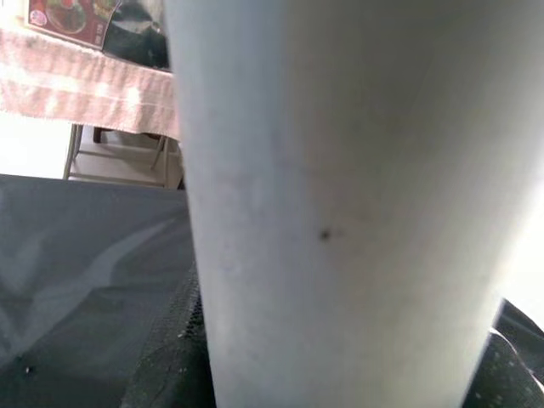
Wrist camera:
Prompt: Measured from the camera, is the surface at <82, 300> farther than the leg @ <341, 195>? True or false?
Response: True

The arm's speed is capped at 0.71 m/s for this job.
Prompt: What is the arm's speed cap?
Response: 0.71 m/s

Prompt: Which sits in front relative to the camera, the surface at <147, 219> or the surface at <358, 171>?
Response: surface at <358, 171>

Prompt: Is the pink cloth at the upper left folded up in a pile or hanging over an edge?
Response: Hanging over an edge

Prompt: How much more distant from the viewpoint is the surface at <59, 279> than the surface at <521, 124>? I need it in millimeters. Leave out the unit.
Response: 237

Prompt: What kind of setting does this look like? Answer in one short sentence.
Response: It looks like a bright indoor space with a cloth-covered table in the background.

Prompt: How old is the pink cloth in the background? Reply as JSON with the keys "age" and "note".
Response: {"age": null, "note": "The photo can't show how old the cloth is."}

